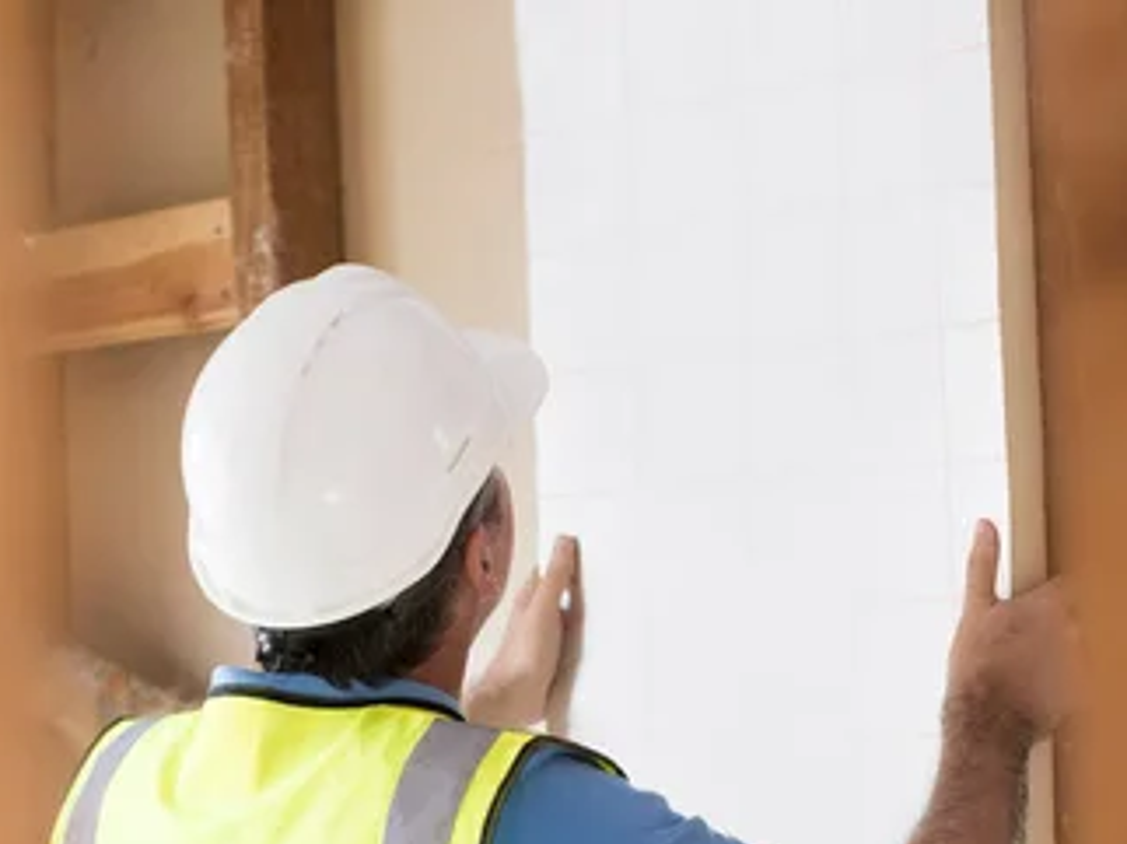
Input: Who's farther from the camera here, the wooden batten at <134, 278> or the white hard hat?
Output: the wooden batten
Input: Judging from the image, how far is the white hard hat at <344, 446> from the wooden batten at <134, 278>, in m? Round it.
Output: 0.9m
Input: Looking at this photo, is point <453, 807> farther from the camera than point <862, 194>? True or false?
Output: false
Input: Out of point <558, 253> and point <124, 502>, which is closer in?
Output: point <558, 253>
